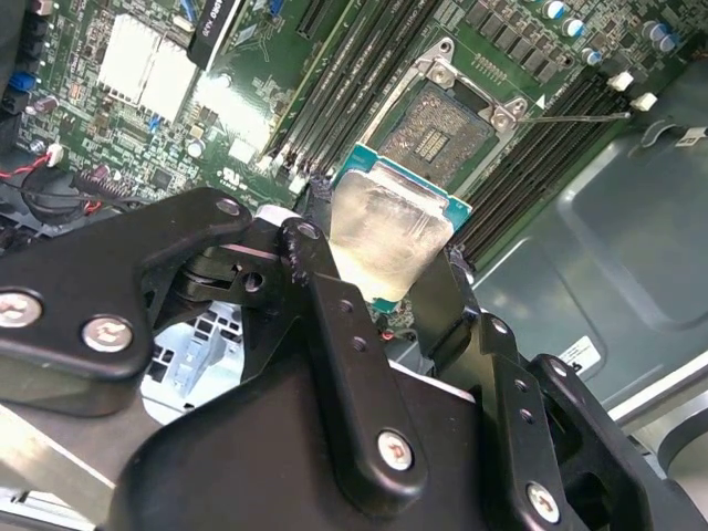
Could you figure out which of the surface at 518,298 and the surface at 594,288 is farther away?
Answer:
surface at 518,298
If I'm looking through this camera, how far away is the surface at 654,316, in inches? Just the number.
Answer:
7.7
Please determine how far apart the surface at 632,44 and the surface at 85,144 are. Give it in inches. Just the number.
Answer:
12.7
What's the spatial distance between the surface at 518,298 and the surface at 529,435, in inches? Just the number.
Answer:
8.3
